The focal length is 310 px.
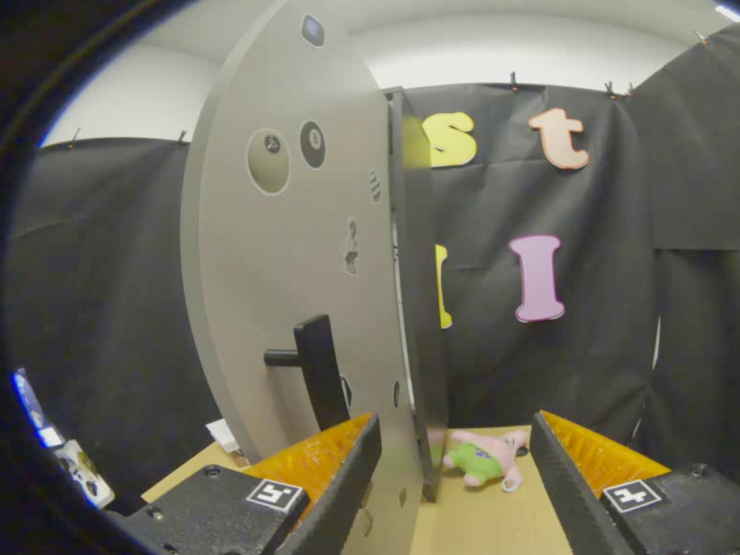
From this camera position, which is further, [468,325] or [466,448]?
[468,325]

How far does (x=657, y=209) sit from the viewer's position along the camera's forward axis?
0.639m

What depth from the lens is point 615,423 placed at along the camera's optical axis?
0.740m

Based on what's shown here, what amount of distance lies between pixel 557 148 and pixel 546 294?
0.582 meters

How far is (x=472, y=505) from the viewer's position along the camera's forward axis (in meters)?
0.483

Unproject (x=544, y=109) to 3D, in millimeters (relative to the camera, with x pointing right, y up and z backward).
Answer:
(557, 718, -808)

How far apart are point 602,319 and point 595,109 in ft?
2.969

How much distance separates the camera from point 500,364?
0.922 meters

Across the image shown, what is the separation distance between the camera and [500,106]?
0.872 metres

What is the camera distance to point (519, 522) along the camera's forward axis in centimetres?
37.8

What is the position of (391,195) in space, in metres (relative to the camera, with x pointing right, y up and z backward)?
(0.028, 0.144, -0.459)

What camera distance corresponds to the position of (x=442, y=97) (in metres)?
0.940

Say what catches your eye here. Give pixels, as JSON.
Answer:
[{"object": "cabinet", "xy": [417, 267]}, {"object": "wooden tabletop", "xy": [482, 543]}, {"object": "black handle", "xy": [315, 366]}]

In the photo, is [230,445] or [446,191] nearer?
[230,445]

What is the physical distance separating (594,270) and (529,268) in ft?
0.743

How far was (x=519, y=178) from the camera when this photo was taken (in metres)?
0.869

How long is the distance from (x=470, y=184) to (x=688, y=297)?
2.745ft

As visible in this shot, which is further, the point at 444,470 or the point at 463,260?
the point at 463,260
